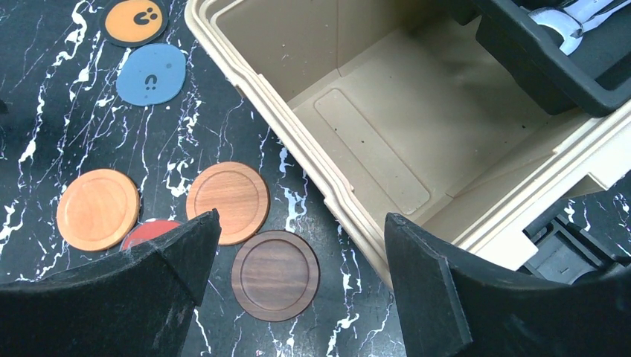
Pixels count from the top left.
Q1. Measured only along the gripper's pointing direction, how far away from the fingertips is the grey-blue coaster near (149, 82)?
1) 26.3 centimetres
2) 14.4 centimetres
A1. 1) 26.3 centimetres

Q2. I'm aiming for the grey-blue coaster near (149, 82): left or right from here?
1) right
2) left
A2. 2) left

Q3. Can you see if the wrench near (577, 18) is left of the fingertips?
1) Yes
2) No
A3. 2) No

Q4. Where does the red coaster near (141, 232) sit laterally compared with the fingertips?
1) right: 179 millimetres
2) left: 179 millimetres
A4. 2) left: 179 millimetres

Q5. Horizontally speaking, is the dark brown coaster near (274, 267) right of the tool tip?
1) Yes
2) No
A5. 2) No

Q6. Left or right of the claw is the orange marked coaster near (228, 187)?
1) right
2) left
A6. 2) left

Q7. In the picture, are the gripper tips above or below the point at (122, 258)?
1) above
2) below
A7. 1) above

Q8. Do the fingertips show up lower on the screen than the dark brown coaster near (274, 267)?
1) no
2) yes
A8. 1) no

